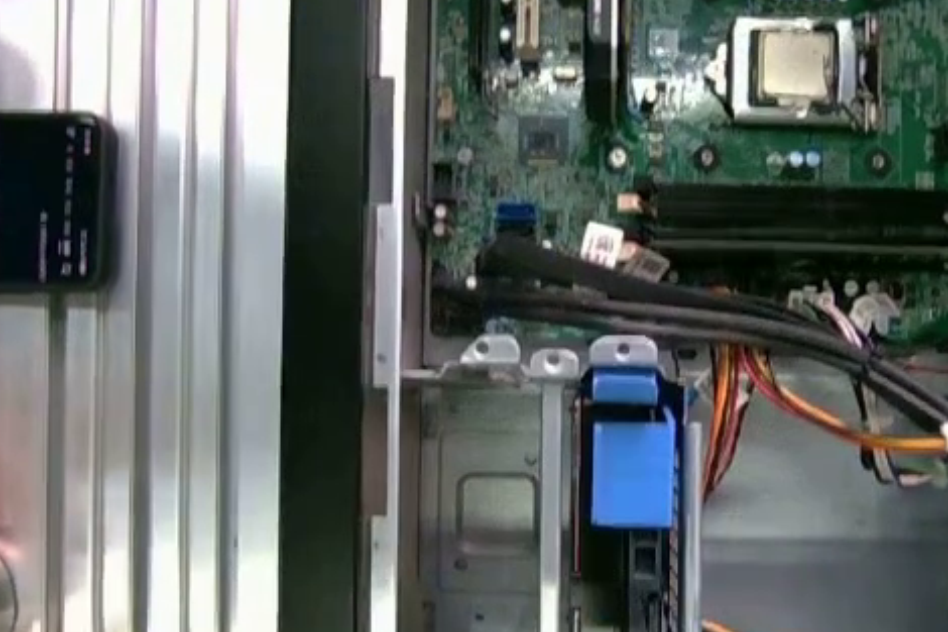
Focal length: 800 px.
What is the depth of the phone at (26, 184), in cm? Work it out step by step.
True size ≈ 7.9 cm
Endpoints: (26, 114), (26, 291)
Size in the image = 291 - 114 = 177 px
Distance = focal length · true size / size in the image = 800 · 7.9 / 177 = 35.7 cm
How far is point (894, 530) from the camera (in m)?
0.361
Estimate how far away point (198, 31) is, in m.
0.365
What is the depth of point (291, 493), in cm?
18.7
